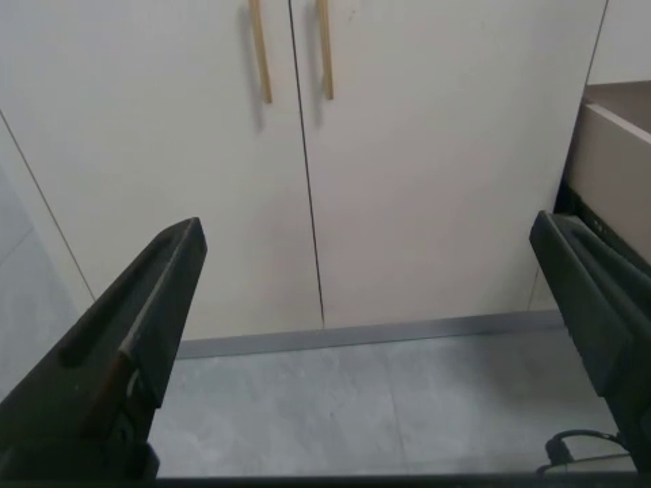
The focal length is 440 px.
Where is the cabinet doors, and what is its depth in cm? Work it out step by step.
Position in the image: (292, 149)
Edges: (33, 175), (303, 146)
Size in the image = √((303 − 33)² + (175 − 146)²) = 272 px
Actual size ≈ 39.1 cm
Depth = focal length × actual size / size in the image = 440 × 39.1 / 272 = 63.2 cm
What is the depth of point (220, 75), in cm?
58.0
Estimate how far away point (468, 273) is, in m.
0.830
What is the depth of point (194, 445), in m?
0.821
